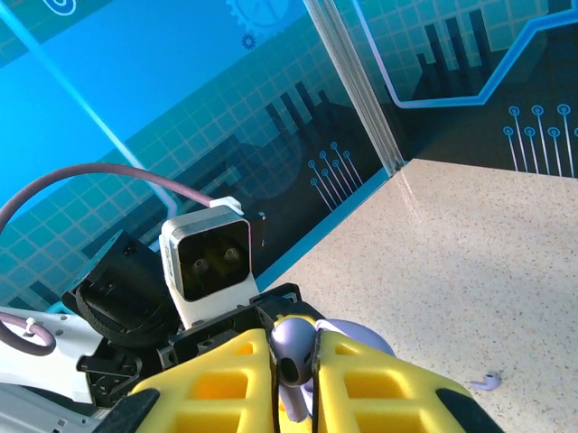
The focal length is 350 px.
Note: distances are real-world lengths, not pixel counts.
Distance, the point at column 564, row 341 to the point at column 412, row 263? About 244mm.
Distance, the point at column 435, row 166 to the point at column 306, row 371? About 806mm.
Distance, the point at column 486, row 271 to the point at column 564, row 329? About 128mm.
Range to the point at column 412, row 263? About 612mm.
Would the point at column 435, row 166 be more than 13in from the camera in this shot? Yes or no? Yes.
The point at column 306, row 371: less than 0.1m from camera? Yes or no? Yes.
